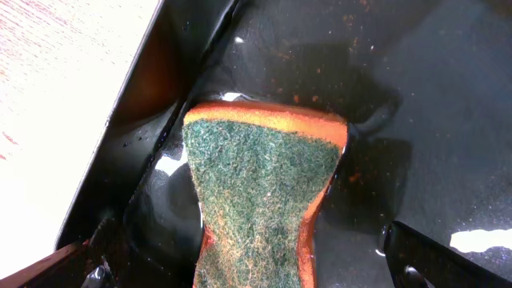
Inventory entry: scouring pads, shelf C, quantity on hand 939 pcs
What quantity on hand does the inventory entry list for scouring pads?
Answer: The entry lists 939 pcs on hand.
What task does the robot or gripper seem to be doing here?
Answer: Possibly cleaning a dark surface
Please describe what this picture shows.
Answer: A sponge with a rough green face and orange sides lies on a shiny black surface with a raised edge, dotted with small brownish specks. Dark gripper tips show at the bottom on either side of it. A pale surface fills the upper left corner.
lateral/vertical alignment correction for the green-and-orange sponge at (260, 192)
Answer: 2 mm right and 16 mm up, roughly.
